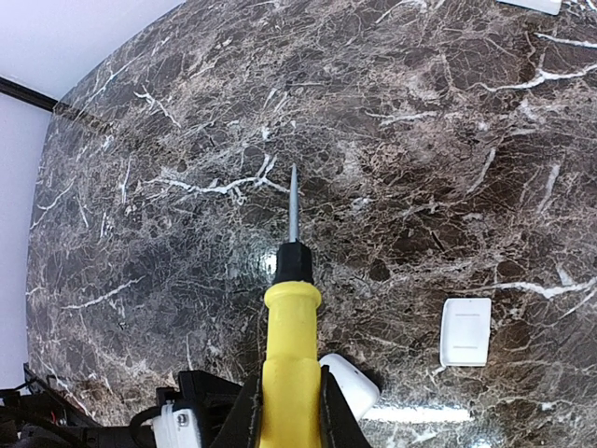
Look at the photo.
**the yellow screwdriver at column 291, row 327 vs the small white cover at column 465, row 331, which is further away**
The small white cover.

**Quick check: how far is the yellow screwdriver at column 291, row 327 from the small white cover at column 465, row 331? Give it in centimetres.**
~16.4 centimetres.

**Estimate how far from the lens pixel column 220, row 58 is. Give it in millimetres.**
~358 millimetres.

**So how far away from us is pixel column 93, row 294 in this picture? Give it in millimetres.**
~410 millimetres.

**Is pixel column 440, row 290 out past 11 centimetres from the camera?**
Yes.

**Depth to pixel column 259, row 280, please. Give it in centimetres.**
~27.9 centimetres.

